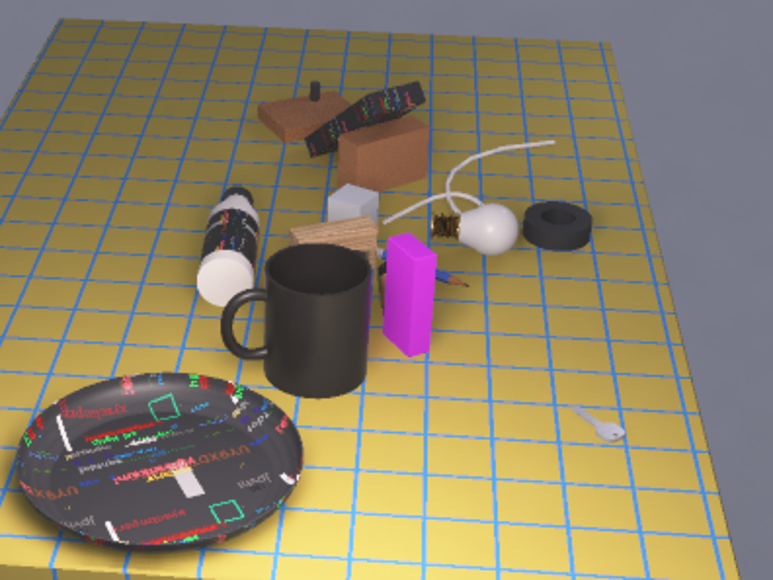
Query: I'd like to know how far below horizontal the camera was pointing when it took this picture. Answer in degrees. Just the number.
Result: 30
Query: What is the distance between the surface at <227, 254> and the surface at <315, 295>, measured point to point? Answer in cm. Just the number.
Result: 16.7
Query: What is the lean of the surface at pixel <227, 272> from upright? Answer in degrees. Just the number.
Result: 0
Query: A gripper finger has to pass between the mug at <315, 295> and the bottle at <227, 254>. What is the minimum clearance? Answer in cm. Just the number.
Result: 6.7
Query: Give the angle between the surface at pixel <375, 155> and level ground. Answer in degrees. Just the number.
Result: 90
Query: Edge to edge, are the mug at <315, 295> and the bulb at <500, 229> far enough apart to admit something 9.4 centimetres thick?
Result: Yes
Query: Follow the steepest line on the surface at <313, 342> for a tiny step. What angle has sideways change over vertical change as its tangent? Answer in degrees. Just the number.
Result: 0
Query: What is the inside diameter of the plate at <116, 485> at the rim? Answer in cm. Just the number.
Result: 20.5
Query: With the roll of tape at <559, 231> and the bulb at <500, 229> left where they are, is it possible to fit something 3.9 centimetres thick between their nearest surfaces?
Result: No
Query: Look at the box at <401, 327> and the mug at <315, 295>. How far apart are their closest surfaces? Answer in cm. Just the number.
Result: 3.5
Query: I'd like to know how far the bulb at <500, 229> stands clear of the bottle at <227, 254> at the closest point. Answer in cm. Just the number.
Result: 15.6
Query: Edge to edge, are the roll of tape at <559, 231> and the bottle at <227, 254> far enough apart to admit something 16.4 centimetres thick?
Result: Yes
